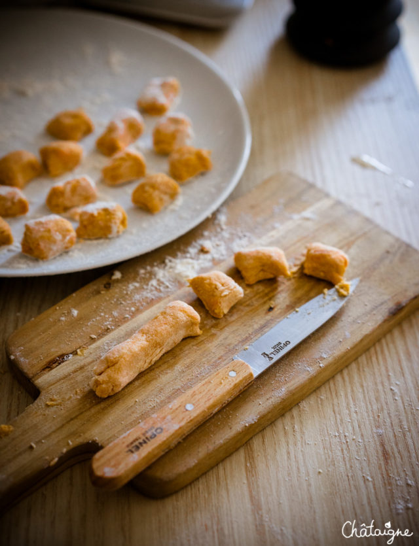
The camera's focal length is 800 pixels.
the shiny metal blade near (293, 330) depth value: 44.0 centimeters
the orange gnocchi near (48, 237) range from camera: 46.7 centimeters
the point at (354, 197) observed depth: 57.0 centimeters
